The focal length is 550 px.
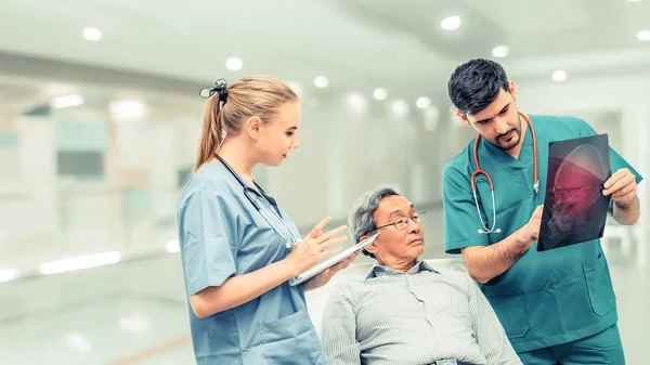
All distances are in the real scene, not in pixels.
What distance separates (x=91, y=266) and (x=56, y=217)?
18.0 inches

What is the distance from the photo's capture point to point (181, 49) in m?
3.17

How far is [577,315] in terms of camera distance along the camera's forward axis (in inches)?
62.2

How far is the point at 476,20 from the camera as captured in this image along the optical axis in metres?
3.15

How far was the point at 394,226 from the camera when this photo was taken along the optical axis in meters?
1.74

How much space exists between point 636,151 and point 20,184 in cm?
372

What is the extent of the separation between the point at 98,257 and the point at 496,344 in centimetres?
354

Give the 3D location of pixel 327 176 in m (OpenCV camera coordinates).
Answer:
(0.02, -0.04, 3.76)

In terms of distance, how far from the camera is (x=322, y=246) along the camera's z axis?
113cm

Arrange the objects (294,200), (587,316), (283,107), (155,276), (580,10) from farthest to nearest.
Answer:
(155,276), (294,200), (580,10), (587,316), (283,107)

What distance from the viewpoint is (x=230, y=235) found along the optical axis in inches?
44.3

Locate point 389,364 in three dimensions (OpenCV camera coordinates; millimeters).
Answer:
(183, 516, 1552)

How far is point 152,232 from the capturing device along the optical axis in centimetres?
474

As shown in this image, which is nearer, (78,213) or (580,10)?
(580,10)

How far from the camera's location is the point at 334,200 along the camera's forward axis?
3754mm

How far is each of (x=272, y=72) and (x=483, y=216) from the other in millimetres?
2057

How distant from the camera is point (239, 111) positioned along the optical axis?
1201 millimetres

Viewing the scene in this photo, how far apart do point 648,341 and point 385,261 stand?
6.40ft

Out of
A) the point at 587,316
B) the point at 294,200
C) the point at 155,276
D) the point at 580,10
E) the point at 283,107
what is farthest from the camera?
the point at 155,276

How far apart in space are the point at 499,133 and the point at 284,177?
7.37 ft

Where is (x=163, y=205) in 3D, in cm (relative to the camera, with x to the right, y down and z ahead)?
(-133, 19, 448)

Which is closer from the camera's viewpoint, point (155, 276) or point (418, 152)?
point (418, 152)

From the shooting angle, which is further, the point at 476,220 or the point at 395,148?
the point at 395,148
